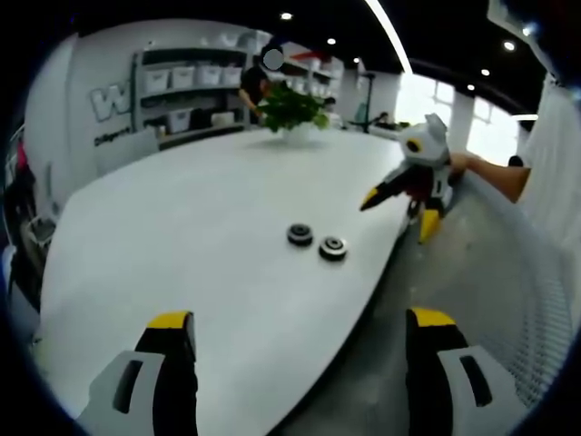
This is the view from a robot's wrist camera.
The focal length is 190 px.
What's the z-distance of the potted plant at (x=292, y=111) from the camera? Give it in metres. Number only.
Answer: 0.770
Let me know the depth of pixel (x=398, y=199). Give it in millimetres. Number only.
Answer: 493
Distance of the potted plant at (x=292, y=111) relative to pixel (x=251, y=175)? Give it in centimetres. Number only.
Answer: 44.5
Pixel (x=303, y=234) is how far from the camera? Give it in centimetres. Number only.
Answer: 30.6
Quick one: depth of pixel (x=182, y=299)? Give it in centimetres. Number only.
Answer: 20.7
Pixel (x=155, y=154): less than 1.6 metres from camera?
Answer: yes
